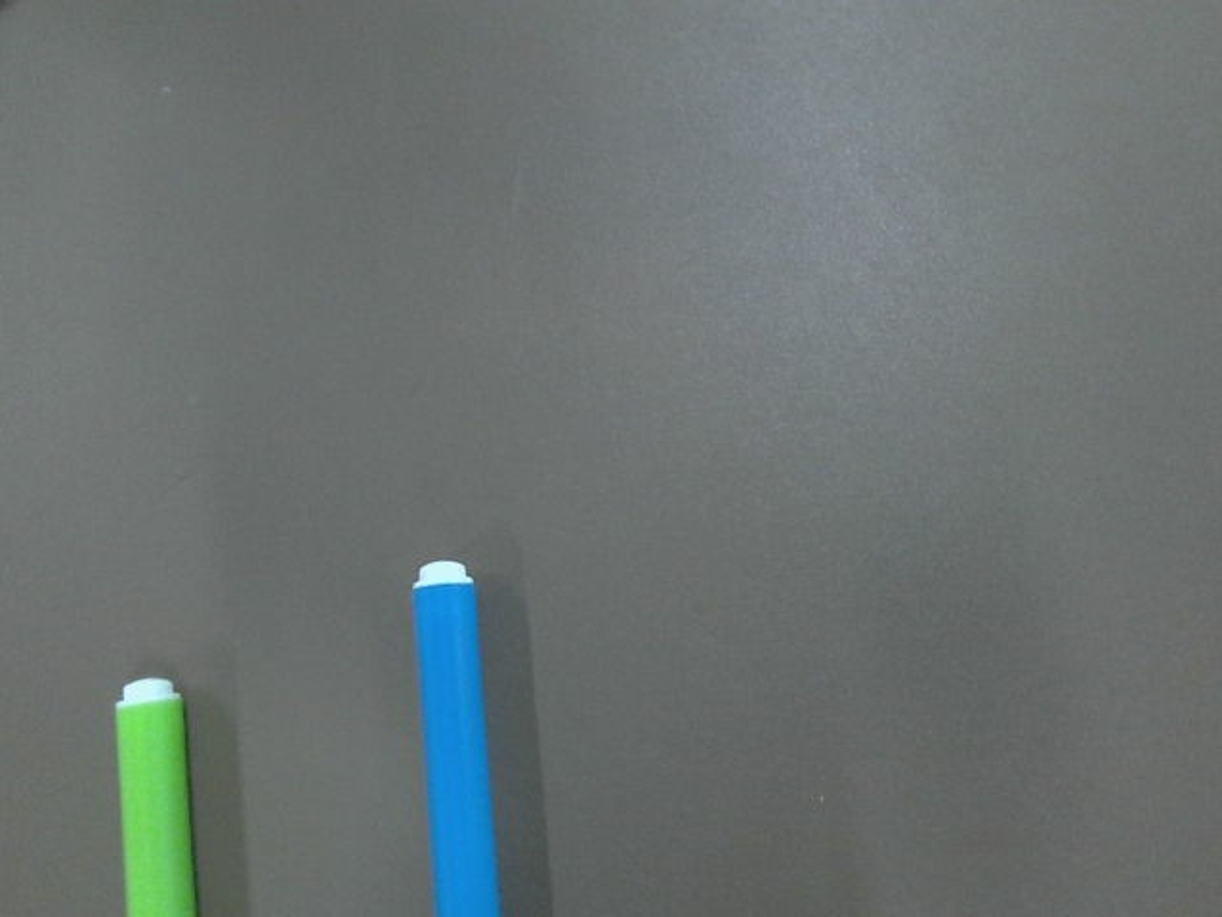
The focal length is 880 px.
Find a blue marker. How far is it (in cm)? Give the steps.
Position in the image: (443, 597)
Opposite edges: (425, 742), (486, 737)
Size in pixels = sqrt((486 - 425)^2 + (742 - 737)^2) = 61 px
Real size ≈ 1.5 cm
Distance = focal length * real size / size in pixels = 880 * 1.5 / 61 = 21.6 cm
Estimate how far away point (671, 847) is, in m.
0.21
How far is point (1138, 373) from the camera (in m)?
0.23
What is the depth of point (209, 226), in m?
0.27
